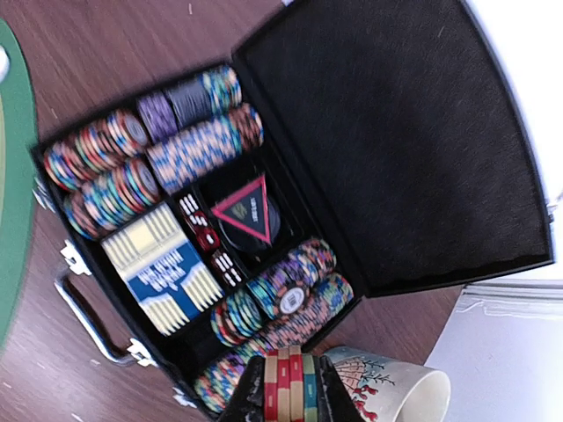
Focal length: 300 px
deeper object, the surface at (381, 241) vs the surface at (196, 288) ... The surface at (381, 241).
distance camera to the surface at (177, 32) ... 0.275 metres.
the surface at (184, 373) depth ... 0.223 metres.
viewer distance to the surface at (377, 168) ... 0.250 metres.
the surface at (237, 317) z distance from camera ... 0.238 metres.
